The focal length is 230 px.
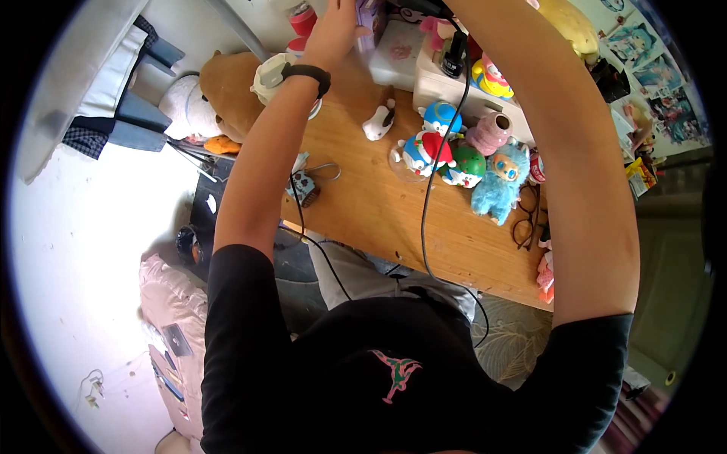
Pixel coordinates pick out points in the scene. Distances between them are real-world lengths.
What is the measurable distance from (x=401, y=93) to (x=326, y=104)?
159mm

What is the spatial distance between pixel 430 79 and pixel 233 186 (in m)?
0.306

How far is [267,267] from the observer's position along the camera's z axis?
0.786 feet

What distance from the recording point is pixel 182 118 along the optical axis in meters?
0.771

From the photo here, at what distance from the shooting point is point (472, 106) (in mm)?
323

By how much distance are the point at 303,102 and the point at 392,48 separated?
0.242 m

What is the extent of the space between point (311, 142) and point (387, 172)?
0.172 m

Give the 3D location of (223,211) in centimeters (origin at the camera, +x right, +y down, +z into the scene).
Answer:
(-16.0, -0.7, 22.7)

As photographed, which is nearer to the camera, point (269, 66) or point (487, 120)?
point (487, 120)

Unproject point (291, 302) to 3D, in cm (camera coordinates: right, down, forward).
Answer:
(-42.9, 48.7, 124.0)

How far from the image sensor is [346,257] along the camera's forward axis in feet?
2.172

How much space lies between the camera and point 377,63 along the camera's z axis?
376 mm

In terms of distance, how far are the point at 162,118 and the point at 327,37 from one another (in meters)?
0.861

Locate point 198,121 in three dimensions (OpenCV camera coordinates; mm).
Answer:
(-756, -434, 781)

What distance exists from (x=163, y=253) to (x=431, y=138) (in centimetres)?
152.9

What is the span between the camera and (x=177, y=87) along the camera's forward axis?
2.291ft

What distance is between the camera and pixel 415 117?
435mm

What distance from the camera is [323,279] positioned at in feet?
2.106

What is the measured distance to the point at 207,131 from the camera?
899mm
